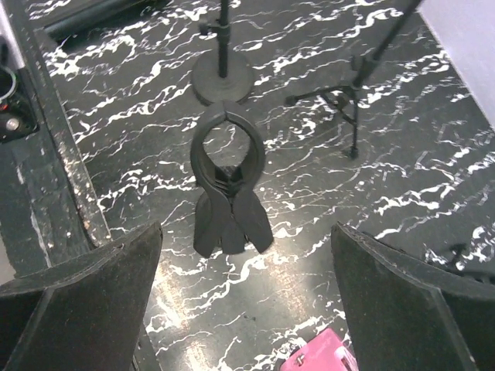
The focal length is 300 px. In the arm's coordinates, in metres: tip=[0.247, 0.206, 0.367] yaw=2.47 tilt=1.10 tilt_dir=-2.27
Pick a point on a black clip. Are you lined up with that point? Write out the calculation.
Black clip: at (230, 214)
Spot straight below the gripper: (241, 237)
Gap right in the picture ≈ -0.007 m
Gap up in the picture ≈ 0.012 m
Picture right, in the arm's axes = (cos(yaw), sin(yaw)) = (cos(2.47), sin(2.47)) = (-0.783, 0.622)
Picture up, in the arm's axes = (-sin(yaw), cos(yaw)) = (-0.622, -0.783)
Move = gap right × picture right + gap up × picture up = -0.007 × (-0.783, 0.622) + 0.012 × (-0.622, -0.783) = (-0.002, -0.014) m
Target = tip + move = (0.247, 0.206) + (-0.002, -0.014) = (0.245, 0.192) m
Distance to move = √((-0.002)² + (-0.014)²) = 0.014 m
Lined up (within 0.02 m)? 0.014 < 0.02, so yes
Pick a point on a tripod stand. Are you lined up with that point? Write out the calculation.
Tripod stand: at (365, 65)
Spot straight below the gripper: (241, 237)
Gap right in the picture ≈ 0.166 m
Gap up in the picture ≈ 0.234 m
Picture right, in the arm's axes = (cos(yaw), sin(yaw)) = (cos(2.47), sin(2.47)) = (-0.783, 0.622)
Picture up, in the arm's axes = (-sin(yaw), cos(yaw)) = (-0.622, -0.783)
Move = gap right × picture right + gap up × picture up = 0.166 × (-0.783, 0.622) + 0.234 × (-0.622, -0.783) = (-0.276, -0.080) m
Target = tip + move = (0.247, 0.206) + (-0.276, -0.080) = (-0.029, 0.126) m
Distance to move = √((-0.276)² + (-0.080)²) = 0.287 m
Lined up (within 0.02 m)? 0.287 ≥ 0.02, so no
